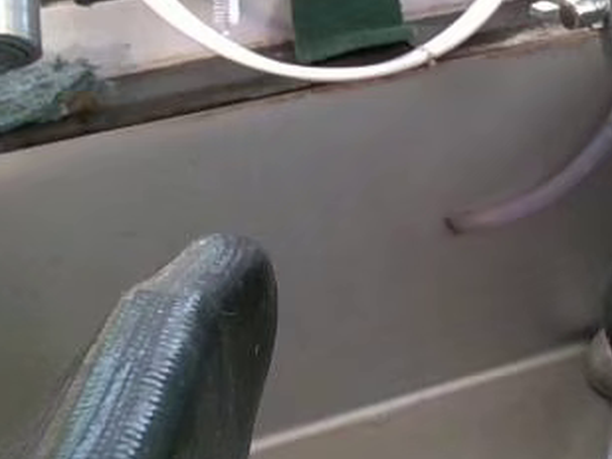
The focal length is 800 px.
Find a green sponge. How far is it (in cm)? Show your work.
Position in the image: (343, 14)
Endpoints: (294, 19), (401, 9)
Apparent span = √((401 − 294)² + (19 − 9)²) = 107 px
Real span ≈ 5.9 cm
Depth = focal length × real span ÷ apparent span = 800 × 5.9 ÷ 107 = 44.1 cm
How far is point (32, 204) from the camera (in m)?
0.388
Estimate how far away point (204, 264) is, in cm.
8.4
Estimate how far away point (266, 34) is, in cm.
45.1
